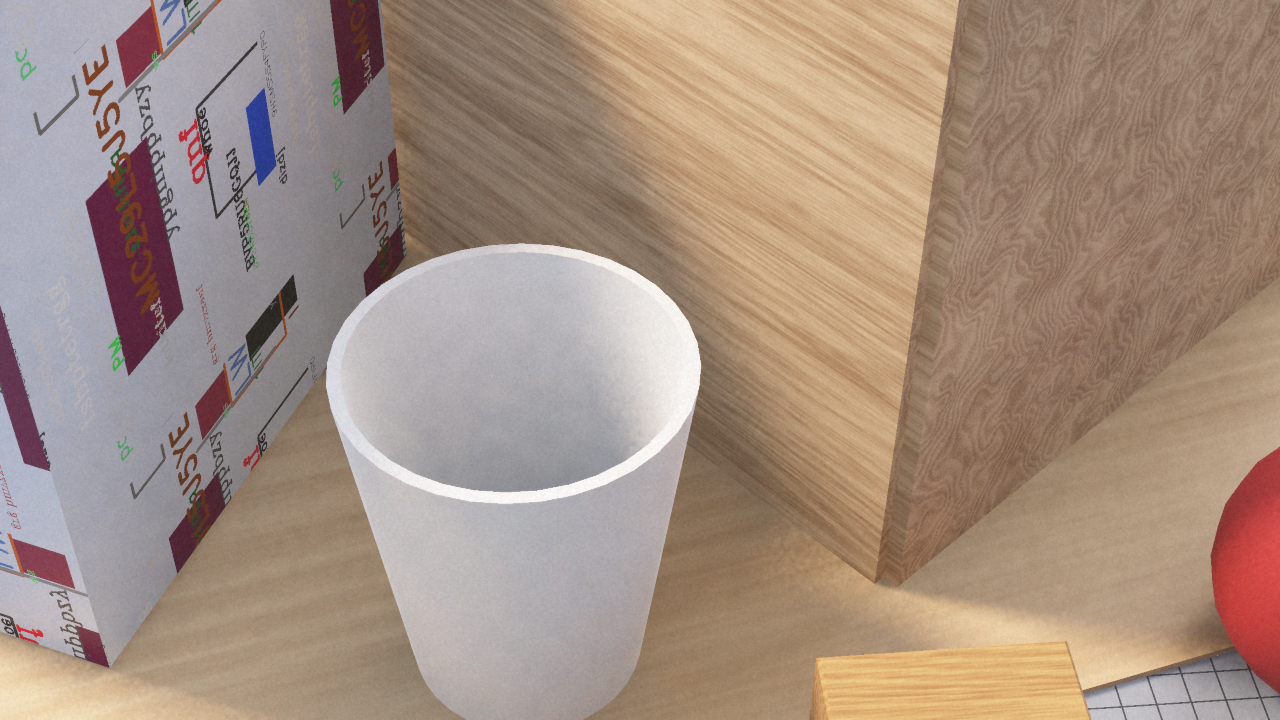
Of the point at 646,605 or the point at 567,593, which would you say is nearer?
the point at 567,593

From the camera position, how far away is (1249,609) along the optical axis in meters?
0.438

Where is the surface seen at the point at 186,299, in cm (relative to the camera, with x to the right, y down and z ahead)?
(-10.9, -1.5, 45.8)

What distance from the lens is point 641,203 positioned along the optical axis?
48.5cm

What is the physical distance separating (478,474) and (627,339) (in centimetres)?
6.0

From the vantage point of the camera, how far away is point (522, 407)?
1.523ft

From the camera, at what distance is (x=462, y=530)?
1.284 feet

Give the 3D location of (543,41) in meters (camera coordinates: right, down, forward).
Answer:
(-0.024, -0.081, 0.482)

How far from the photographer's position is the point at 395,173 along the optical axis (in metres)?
0.558

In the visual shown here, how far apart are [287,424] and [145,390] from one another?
0.083 m

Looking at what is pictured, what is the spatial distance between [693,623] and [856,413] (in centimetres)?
6.9

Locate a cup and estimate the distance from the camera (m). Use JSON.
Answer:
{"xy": [518, 416], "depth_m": 0.466}

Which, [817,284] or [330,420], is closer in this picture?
[817,284]

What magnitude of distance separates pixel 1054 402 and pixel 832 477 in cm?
6.6

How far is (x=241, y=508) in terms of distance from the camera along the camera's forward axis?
0.507 meters

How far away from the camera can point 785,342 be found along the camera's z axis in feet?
1.533

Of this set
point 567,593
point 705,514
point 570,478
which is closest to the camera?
point 567,593

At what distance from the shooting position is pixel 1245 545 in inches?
17.31
